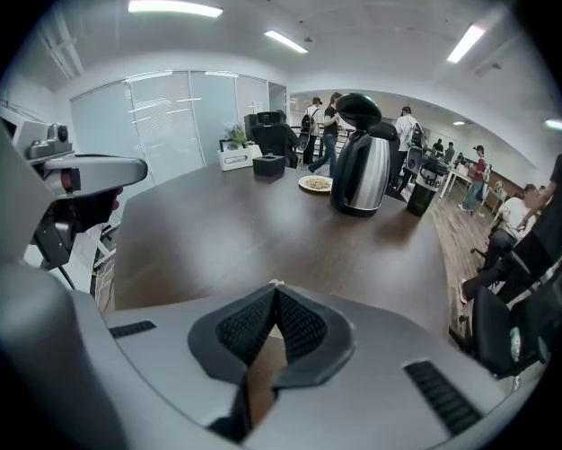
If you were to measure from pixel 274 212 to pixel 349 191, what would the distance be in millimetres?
206

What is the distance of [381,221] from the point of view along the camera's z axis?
1.087 feet

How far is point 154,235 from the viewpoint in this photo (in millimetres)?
295

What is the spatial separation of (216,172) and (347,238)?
2.378 ft

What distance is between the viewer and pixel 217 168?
0.762m

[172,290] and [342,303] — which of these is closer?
[342,303]

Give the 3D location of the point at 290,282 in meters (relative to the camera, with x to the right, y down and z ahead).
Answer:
(0.015, 0.094, 0.212)

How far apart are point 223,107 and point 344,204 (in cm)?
353.4

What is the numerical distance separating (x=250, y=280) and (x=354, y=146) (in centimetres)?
32.2

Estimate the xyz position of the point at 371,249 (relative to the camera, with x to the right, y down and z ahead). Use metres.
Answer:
(0.193, 0.053, 0.259)

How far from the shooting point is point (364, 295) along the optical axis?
0.186m

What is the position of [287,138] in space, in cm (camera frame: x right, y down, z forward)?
(8.8, -109.8, 154.4)

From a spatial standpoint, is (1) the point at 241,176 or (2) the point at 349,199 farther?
(1) the point at 241,176

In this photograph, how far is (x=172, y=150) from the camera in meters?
1.956

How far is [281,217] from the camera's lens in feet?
1.148

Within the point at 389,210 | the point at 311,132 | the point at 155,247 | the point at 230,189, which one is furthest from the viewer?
the point at 311,132

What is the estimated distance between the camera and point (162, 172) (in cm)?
197.9

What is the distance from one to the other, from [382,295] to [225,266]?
27.9cm

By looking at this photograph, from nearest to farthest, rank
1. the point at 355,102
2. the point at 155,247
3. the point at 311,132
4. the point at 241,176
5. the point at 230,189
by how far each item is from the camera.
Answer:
the point at 355,102
the point at 155,247
the point at 230,189
the point at 241,176
the point at 311,132

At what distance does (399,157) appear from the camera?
1.574m

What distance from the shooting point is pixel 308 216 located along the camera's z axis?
35.4 centimetres

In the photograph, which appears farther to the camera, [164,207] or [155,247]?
[164,207]

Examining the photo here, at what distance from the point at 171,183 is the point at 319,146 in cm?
439.2
